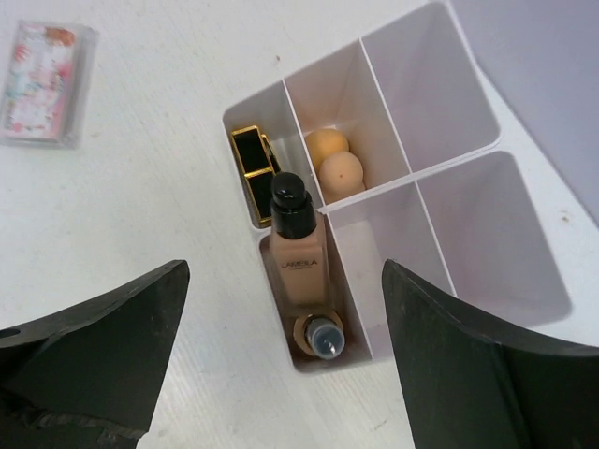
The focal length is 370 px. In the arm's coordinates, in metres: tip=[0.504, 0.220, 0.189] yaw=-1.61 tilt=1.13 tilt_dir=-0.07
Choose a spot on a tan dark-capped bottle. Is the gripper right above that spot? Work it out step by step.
Tan dark-capped bottle: pixel (301, 260)
Where the gripper would land: (279, 287)
Offset right in the image ≈ 0.012 m
Offset up in the image ≈ 0.013 m
Image right, in the arm's axes = (cos(yaw), sin(yaw)) = (cos(-1.61), sin(-1.61)) = (-0.039, -0.999)
Image up, in the arm's axes = (-sin(yaw), cos(yaw)) = (0.999, -0.039)
Move = offset right × image right + offset up × image up = 0.012 × (-0.039, -0.999) + 0.013 × (0.999, -0.039) = (0.013, -0.012) m
Target = tip + move = (0.504, 0.220) + (0.013, -0.012) = (0.517, 0.208) m
Distance to move = √(0.013² + (-0.012)²) = 0.018 m
Lined up (within 0.02 m)? 0.018 < 0.02, so yes
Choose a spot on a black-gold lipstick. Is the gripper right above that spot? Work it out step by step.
Black-gold lipstick: pixel (251, 166)
Where the gripper would land: (279, 287)
Offset right in the image ≈ -0.023 m
Offset up in the image ≈ 0.090 m
Image right, in the arm's axes = (cos(yaw), sin(yaw)) = (cos(-1.61), sin(-1.61)) = (-0.039, -0.999)
Image up, in the arm's axes = (-sin(yaw), cos(yaw)) = (0.999, -0.039)
Move = offset right × image right + offset up × image up = -0.023 × (-0.039, -0.999) + 0.090 × (0.999, -0.039) = (0.091, 0.019) m
Target = tip + move = (0.504, 0.220) + (0.091, 0.019) = (0.595, 0.239) m
Distance to move = √(0.091² + 0.019²) = 0.093 m
Lined up (within 0.02 m)? 0.093 ≥ 0.02, so no
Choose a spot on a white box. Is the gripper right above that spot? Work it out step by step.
White box: pixel (487, 159)
Where the gripper would land: (279, 287)
Offset right in the image ≈ 0.111 m
Offset up in the image ≈ 0.067 m
Image right, in the arm's axes = (cos(yaw), sin(yaw)) = (cos(-1.61), sin(-1.61)) = (-0.039, -0.999)
Image up, in the arm's axes = (-sin(yaw), cos(yaw)) = (0.999, -0.039)
Move = offset right × image right + offset up × image up = 0.111 × (-0.039, -0.999) + 0.067 × (0.999, -0.039) = (0.063, -0.114) m
Target = tip + move = (0.504, 0.220) + (0.063, -0.114) = (0.567, 0.106) m
Distance to move = √(0.063² + (-0.114)²) = 0.130 m
Lined up (within 0.02 m)? 0.130 ≥ 0.02, so no
